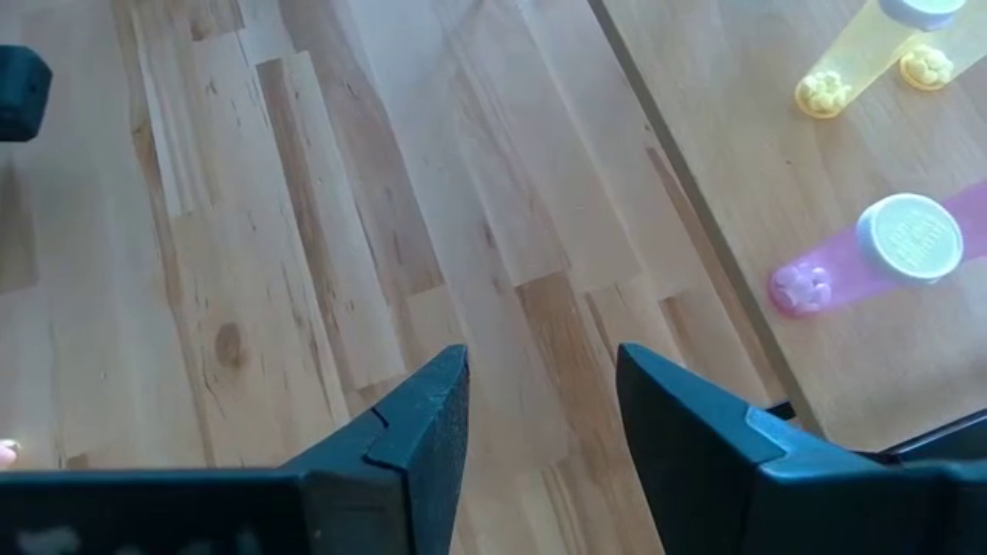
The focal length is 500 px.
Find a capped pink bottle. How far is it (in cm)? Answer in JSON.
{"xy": [887, 245], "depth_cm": 14.0}
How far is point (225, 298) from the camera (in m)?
0.346
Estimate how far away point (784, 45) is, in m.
0.239
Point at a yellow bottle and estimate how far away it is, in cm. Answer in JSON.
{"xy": [865, 62], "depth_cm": 19.5}
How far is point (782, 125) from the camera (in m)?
0.224
